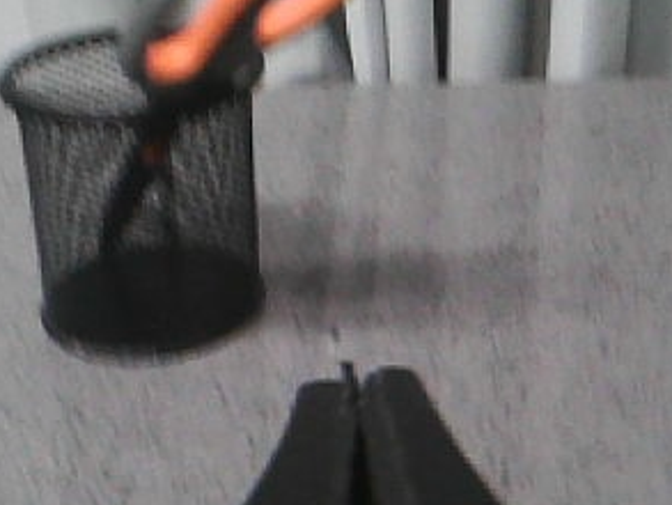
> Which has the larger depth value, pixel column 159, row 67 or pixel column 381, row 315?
pixel column 381, row 315
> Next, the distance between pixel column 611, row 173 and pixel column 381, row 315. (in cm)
16
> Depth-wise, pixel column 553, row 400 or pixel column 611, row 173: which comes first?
pixel column 553, row 400
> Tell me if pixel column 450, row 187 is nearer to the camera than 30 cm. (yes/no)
No
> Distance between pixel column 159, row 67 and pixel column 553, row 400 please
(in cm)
16
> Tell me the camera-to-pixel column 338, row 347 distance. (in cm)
40
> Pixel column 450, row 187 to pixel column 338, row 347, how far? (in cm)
14
